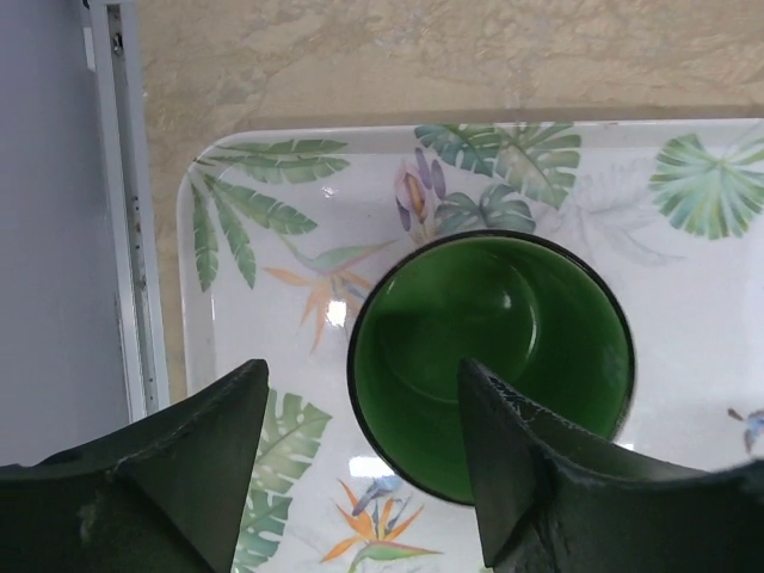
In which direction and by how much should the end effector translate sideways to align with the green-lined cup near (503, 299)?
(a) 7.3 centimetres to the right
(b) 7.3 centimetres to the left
(a)
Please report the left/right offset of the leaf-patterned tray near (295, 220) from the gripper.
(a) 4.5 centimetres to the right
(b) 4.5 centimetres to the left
(b)
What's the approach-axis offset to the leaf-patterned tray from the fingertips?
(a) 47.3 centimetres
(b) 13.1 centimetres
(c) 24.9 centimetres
(b)
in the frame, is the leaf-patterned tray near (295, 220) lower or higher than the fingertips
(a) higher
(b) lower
(a)
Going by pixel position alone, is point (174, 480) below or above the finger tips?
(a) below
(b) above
(a)
